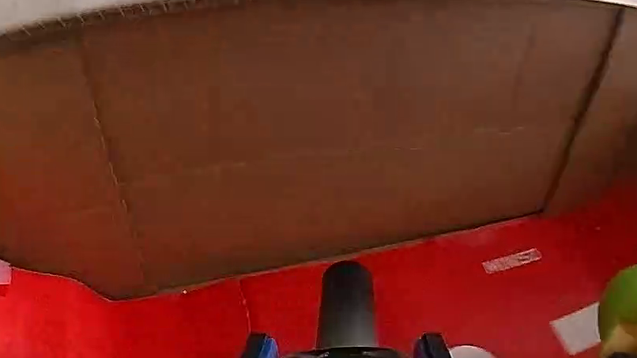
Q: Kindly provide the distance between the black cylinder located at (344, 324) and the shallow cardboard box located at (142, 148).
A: 9.5 centimetres
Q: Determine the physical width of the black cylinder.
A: 1.4 centimetres
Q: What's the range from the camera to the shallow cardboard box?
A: 15.8 centimetres
